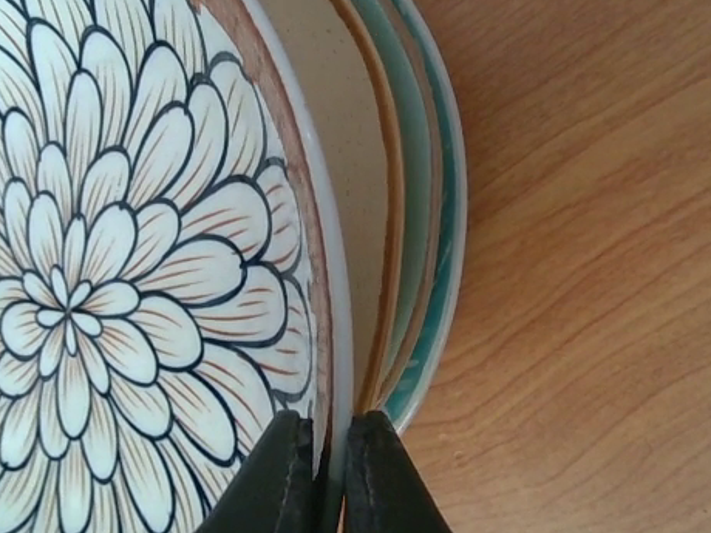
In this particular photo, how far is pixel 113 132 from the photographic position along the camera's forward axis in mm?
149

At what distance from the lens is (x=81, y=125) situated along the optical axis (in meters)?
0.155

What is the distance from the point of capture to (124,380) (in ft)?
0.491

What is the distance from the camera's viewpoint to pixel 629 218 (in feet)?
0.529

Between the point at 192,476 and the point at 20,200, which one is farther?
the point at 20,200

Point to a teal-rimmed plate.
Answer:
[445,187]

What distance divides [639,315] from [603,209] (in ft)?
0.096

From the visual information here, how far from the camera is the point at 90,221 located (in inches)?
6.09

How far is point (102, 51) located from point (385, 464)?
4.94 inches

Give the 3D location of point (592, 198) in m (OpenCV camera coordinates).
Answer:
(0.064, -0.018, 0.164)

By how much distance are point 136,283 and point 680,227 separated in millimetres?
138

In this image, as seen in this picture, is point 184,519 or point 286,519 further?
point 184,519

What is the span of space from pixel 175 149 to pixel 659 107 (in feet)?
0.405

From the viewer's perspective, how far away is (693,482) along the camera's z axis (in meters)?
0.158

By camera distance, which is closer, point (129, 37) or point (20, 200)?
point (129, 37)

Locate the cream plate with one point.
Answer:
(365,125)

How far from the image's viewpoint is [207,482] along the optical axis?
0.456 ft

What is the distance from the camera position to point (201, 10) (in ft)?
0.400

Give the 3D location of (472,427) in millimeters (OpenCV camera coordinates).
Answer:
(33, 46, 178)
